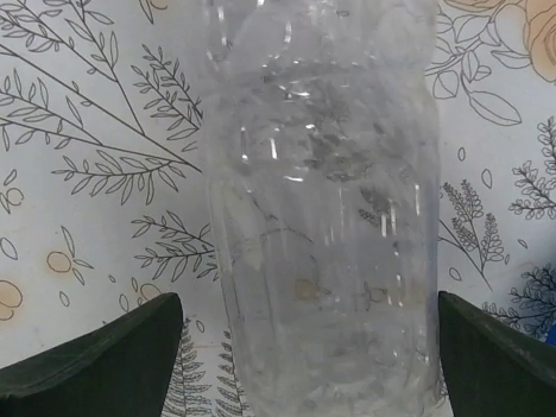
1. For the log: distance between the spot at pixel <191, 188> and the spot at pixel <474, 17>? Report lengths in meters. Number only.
0.108
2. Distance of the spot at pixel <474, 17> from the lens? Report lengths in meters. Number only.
0.148
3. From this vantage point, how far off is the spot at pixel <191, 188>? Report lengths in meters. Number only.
0.164
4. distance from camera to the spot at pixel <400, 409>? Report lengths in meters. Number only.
0.173
